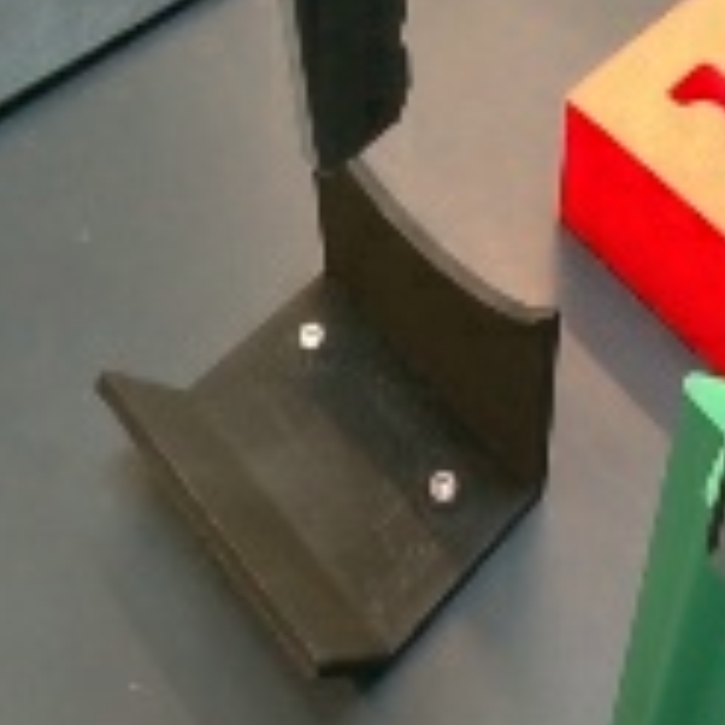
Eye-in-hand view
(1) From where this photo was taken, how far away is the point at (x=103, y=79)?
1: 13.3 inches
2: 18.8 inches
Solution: 2
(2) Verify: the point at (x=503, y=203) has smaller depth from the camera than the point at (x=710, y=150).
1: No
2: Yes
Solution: 1
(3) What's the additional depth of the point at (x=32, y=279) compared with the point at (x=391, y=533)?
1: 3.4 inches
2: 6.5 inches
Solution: 1
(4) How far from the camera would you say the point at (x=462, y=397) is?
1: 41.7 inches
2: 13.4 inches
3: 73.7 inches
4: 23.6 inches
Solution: 2
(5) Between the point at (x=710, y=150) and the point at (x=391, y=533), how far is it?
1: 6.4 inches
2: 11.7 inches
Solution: 1
